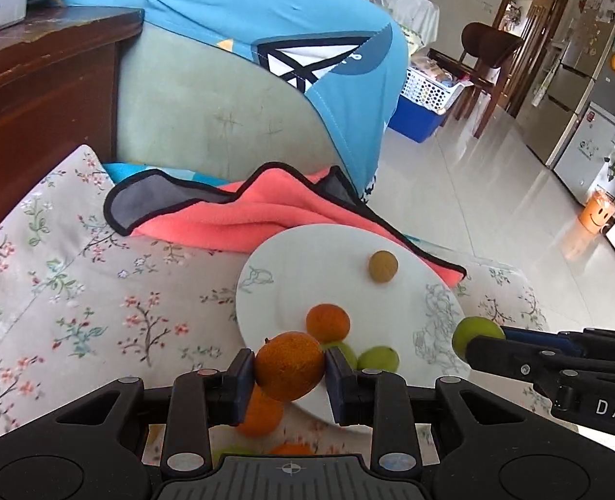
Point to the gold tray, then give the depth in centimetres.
I'd need a view that shows the gold tray, and this one doesn't.
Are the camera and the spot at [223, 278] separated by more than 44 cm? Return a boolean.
False
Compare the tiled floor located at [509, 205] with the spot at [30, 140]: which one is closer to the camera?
The nearer to the camera, of the tiled floor located at [509, 205] and the spot at [30, 140], is the spot at [30, 140].
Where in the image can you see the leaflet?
I don't see the leaflet anywhere in the frame.
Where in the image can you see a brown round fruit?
[383, 266]
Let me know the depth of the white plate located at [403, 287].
The range from the camera to the white plate located at [403, 287] is 33.1 cm.
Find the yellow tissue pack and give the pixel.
I can't see the yellow tissue pack here.
